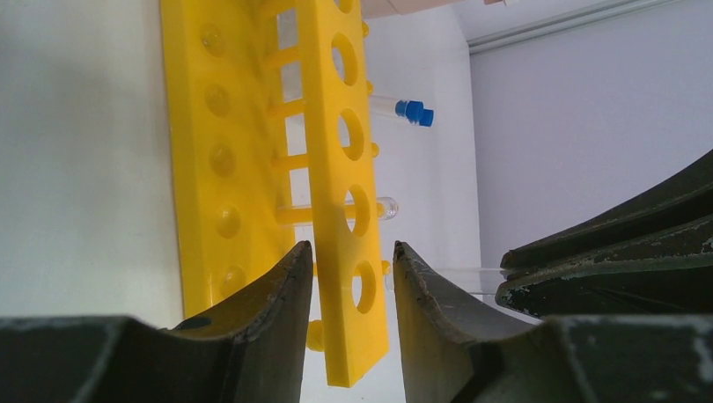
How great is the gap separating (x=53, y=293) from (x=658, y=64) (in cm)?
96.2

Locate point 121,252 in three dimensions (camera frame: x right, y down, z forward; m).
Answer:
(-0.099, 0.021, 0.157)

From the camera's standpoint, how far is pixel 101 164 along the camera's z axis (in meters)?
0.154

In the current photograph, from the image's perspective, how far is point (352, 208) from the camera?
16.0cm

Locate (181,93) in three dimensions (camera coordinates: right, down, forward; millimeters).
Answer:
(-81, -50, 174)

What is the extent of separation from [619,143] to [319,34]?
0.804m

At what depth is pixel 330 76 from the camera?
0.145 meters

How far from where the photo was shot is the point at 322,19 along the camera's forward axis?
0.144 m

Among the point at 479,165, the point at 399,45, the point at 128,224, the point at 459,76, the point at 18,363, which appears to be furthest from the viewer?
the point at 479,165

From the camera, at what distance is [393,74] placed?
446 millimetres

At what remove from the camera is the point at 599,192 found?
0.744 meters

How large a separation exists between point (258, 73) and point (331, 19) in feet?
0.275

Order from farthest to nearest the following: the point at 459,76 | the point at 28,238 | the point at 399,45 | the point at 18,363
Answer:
the point at 459,76 > the point at 399,45 > the point at 28,238 > the point at 18,363

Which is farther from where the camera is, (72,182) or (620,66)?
(620,66)

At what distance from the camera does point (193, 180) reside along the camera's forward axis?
17.4 centimetres

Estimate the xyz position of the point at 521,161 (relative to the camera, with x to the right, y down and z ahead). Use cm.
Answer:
(36.2, -8.8, 82.7)

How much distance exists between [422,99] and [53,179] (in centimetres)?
46.9

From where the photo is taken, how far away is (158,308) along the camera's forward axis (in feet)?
0.555

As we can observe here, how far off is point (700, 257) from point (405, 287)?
0.305ft

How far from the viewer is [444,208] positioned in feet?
1.935

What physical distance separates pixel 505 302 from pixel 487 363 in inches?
4.89

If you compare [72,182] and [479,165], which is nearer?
[72,182]

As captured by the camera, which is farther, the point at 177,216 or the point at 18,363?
the point at 177,216
